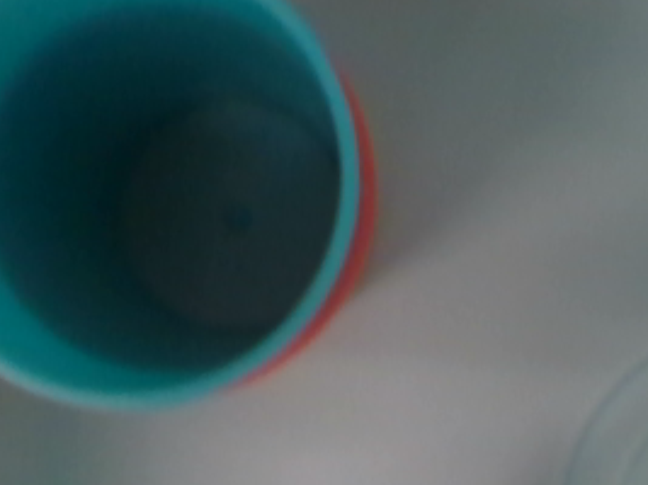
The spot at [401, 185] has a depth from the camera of 0.198 m.
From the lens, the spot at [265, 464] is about 0.199 m away.
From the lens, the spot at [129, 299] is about 0.179 m away.
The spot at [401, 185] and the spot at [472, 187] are 0.009 m apart.
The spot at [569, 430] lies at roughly 0.197 m from the camera.
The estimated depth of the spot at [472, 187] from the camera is 0.198 m.
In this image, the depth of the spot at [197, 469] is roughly 0.200 m.
